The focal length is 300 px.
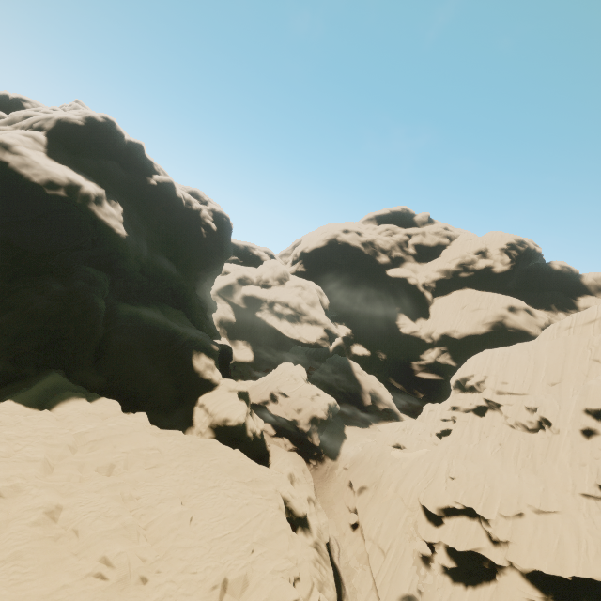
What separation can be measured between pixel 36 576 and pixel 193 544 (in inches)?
304

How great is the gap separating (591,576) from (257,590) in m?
25.1

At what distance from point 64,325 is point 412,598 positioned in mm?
42532

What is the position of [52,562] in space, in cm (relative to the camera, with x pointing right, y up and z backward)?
(-1057, -1117, -1279)

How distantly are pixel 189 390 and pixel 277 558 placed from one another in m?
22.0

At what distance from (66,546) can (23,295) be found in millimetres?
22919

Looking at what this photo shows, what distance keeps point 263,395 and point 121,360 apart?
1067 inches

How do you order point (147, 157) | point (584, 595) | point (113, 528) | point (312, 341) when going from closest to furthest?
point (113, 528) → point (584, 595) → point (147, 157) → point (312, 341)

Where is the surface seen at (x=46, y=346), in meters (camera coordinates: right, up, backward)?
(-22.84, -4.18, -27.02)

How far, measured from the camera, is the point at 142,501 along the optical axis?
18375 millimetres

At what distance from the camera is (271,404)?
2096 inches

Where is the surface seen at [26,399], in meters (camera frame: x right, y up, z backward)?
(-18.80, -6.80, -20.64)

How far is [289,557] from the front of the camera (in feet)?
67.6

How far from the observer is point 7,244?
27094mm

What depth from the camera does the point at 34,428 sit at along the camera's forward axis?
60.8 feet

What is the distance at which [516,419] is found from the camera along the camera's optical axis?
41.8 m

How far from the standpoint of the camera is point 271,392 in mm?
54562

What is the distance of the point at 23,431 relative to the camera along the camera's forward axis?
59.3ft

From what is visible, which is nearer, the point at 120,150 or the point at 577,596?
the point at 577,596

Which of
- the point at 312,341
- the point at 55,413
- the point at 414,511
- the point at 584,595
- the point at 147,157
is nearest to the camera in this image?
the point at 55,413

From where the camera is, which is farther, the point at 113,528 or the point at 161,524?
the point at 161,524

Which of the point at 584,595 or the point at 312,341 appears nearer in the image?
the point at 584,595

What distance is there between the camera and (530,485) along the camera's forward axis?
31.2m
